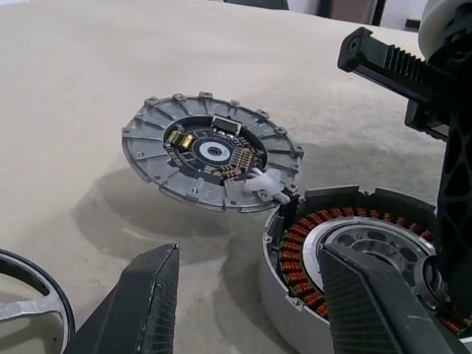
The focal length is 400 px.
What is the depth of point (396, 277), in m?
0.076
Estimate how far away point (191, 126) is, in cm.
20.4
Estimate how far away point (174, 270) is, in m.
0.117
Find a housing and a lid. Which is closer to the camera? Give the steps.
Housing: at (294, 321), depth ≈ 13.8 cm
Lid: at (210, 152), depth ≈ 19.1 cm
Depths: 13.8 < 19.1
Closer: housing
